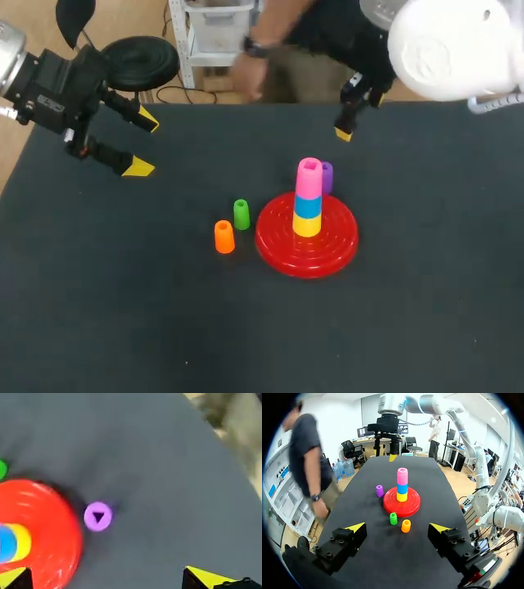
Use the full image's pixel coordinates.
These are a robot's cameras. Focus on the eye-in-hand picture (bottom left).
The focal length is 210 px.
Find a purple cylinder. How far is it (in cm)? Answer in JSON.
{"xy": [98, 517], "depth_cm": 24.4}
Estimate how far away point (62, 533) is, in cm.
26.0
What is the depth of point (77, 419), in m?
0.312
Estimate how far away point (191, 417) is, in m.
0.330
